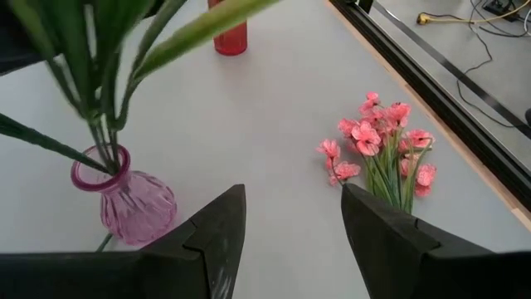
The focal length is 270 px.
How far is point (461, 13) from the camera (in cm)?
221.7
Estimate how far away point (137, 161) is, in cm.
30.9
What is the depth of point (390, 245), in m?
0.070
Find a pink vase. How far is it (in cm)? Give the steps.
Location: (138, 206)
Edge pixels: (100, 217), (144, 173)
Span in pixels = sqrt((144 - 100)**2 + (217 - 173)**2) = 62 px
Real span ~ 4.7 cm
Distance from the camera = focal length * real span / span in pixels = 270 * 4.7 / 62 = 20.5 cm
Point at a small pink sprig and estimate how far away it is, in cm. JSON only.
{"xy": [393, 149], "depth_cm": 29.7}
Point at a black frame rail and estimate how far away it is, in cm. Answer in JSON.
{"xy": [513, 174], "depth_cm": 29.6}
